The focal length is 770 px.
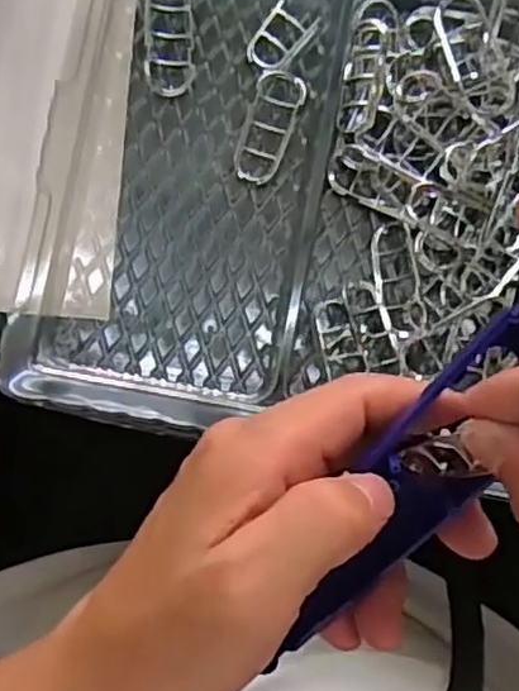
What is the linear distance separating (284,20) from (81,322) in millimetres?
167

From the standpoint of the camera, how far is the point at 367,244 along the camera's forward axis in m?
0.354

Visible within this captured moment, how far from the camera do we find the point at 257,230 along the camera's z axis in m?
0.351

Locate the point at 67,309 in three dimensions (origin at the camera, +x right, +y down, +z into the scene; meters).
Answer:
(-0.085, -0.016, 0.337)

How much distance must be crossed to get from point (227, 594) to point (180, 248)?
18.8 centimetres

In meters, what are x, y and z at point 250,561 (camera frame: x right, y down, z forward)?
(-0.003, 0.057, 0.203)

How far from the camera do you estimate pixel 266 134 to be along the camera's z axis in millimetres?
354

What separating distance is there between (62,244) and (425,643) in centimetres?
27.2

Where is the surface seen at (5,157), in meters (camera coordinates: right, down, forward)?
(-0.114, -0.085, 0.343)

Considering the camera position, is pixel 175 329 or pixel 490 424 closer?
pixel 490 424

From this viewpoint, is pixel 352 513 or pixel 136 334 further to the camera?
pixel 136 334

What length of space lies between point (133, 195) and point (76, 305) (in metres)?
0.057

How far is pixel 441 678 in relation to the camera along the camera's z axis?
0.363 meters

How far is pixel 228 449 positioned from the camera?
0.230 metres

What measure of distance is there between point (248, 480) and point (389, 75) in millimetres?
207

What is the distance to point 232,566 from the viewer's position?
20.3 centimetres

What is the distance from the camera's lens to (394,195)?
348mm

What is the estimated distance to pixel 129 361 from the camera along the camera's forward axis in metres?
0.340

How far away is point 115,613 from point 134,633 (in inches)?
0.43

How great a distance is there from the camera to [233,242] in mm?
352
